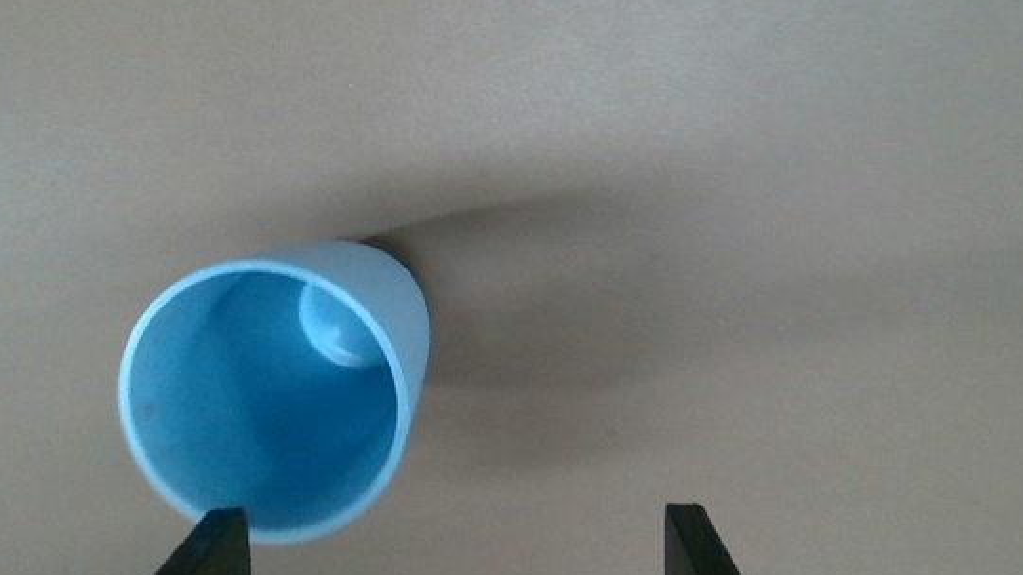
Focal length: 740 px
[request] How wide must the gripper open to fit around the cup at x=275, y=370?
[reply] 8.1 cm
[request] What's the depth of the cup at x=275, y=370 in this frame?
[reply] 28.0 cm
